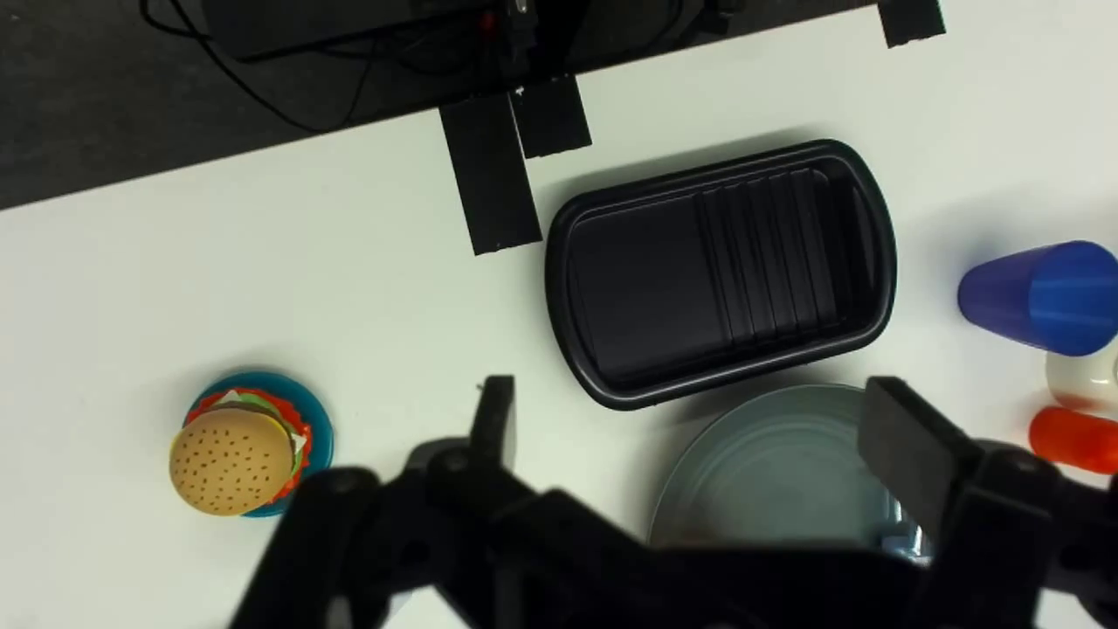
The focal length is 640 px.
Operator: Width of the black pan greater than 70 millimetres? (Y/N)
Robot: Y
Operator: Report the depth value at the grey tray. No need to be exact.
Robot: Maybe 498 millimetres.
